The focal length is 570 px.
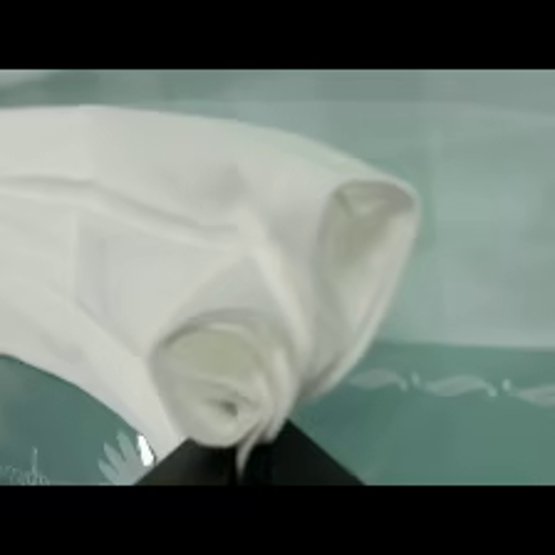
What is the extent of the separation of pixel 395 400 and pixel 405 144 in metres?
0.108

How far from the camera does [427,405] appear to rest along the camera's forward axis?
0.239 meters

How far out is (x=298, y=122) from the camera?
0.224m

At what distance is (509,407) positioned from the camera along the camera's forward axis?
21.8cm

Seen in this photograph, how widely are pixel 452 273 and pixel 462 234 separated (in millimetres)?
16

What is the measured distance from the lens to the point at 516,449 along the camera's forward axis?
0.222 metres

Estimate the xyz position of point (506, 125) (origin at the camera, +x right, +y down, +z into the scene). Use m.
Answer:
(0.084, -0.058, 0.181)

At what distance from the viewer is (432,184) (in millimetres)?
203

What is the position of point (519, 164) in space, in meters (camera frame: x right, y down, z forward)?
(0.090, -0.046, 0.184)

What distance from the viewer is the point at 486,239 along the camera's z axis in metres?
0.199

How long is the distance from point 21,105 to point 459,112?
235 millimetres

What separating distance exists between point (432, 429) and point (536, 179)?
111 mm

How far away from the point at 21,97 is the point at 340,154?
0.192m

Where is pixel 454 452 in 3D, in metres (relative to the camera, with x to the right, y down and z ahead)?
(0.089, 0.060, 0.238)

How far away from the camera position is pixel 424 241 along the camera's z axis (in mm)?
213

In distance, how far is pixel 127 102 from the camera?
27.2 centimetres

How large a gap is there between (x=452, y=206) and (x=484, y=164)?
0.71 inches

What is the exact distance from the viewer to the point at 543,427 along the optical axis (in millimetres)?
213
